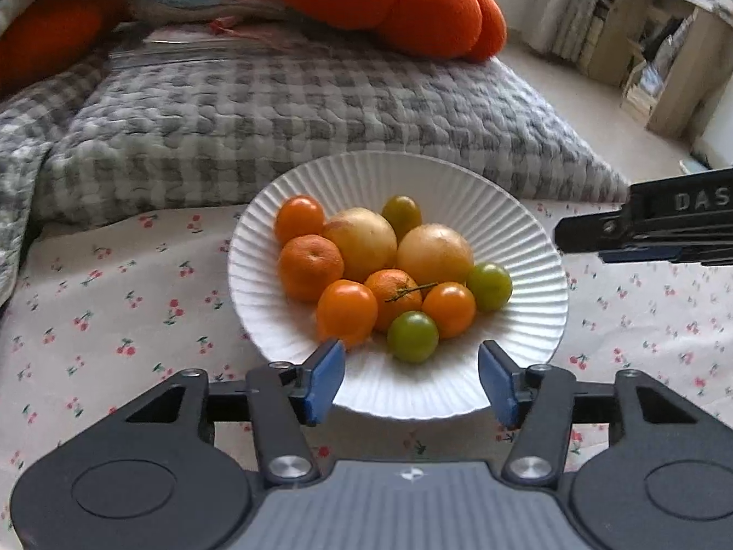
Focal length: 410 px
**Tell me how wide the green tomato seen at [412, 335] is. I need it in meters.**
Around 0.027 meters.

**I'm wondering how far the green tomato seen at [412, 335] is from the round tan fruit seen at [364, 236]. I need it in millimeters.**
Around 70 millimeters.

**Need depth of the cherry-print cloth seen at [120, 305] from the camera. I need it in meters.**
Around 0.221 meters.

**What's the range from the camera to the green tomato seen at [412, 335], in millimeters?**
Around 211 millimeters.

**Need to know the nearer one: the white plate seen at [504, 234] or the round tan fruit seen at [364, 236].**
The round tan fruit.

